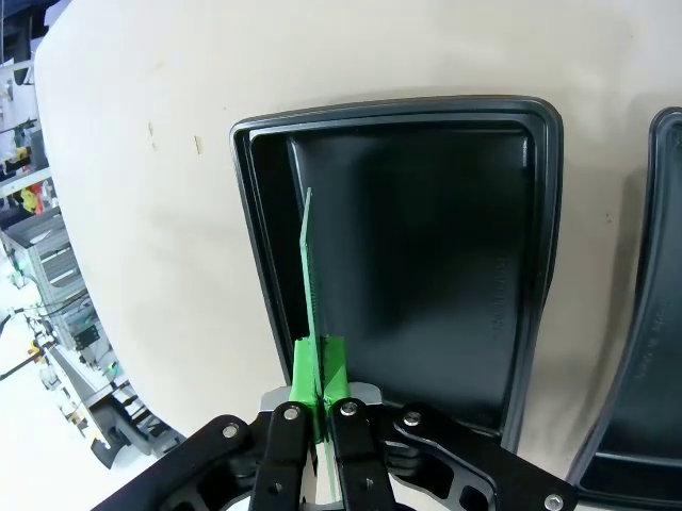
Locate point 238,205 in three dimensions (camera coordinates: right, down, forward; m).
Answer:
(-0.064, -0.036, 0.232)

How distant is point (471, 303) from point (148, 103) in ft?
0.828

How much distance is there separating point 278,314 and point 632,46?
206mm

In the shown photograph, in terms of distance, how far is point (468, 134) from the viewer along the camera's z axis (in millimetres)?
140

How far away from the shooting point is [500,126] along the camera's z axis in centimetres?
12.7

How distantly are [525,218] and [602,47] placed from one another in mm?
75

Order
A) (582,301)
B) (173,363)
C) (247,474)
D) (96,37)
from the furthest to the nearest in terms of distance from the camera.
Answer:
(173,363), (96,37), (582,301), (247,474)

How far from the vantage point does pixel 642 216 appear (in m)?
0.116

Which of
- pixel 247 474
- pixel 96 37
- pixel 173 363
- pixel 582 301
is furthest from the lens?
pixel 173 363

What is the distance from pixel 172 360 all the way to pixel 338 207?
31.4cm

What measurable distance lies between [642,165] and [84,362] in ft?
9.253

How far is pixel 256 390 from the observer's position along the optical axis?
1.043ft

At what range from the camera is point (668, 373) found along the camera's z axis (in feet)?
0.415

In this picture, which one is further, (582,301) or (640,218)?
(582,301)

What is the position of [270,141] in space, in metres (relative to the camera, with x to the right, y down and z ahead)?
(-0.034, -0.058, 0.174)

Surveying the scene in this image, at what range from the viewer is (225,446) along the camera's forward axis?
91 mm

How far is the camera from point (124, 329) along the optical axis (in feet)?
1.499

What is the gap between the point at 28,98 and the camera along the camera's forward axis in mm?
2489

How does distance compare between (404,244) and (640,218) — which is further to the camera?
(404,244)

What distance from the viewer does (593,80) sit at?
107 millimetres

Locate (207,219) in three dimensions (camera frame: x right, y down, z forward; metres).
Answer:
(-0.093, -0.031, 0.255)

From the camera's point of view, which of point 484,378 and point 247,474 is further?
point 484,378

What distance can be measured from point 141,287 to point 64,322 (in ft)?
5.933
